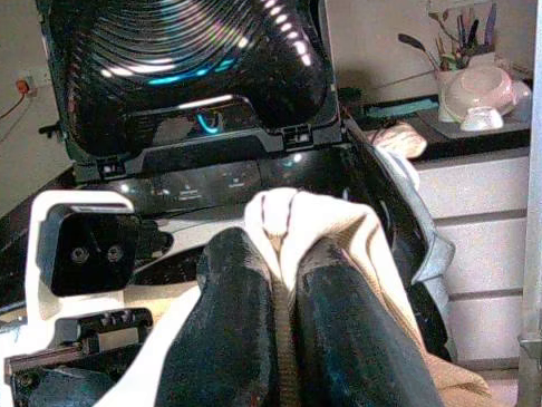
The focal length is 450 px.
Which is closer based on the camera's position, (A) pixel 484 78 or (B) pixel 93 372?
(B) pixel 93 372

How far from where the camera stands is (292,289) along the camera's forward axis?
0.082 meters

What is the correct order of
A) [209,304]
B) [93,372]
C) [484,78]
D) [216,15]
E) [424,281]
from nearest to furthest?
[209,304]
[93,372]
[424,281]
[216,15]
[484,78]

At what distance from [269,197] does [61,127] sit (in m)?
0.795

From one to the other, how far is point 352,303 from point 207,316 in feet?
0.071

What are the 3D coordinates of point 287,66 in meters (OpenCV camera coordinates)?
(0.024, -0.218, 0.720)

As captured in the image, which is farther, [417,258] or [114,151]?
[114,151]

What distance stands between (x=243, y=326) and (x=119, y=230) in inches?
6.56

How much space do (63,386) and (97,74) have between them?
66.4 centimetres

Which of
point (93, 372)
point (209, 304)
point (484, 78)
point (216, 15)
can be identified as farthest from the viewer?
point (484, 78)

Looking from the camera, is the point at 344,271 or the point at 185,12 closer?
the point at 344,271

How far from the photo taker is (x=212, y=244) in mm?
88

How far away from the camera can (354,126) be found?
75.1 cm

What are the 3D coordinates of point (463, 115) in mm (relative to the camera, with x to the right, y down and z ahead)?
(447, -206, 1086)

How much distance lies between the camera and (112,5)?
2.342 feet

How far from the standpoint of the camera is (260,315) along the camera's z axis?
6.7cm

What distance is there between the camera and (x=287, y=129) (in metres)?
0.768

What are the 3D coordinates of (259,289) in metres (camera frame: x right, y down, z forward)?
(-0.002, 0.014, 0.072)

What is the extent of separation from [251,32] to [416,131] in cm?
57.3

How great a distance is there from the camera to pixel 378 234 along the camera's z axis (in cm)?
10.2

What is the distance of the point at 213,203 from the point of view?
2.738ft

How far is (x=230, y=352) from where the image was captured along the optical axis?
2.36 inches

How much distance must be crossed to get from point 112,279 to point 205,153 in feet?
1.970
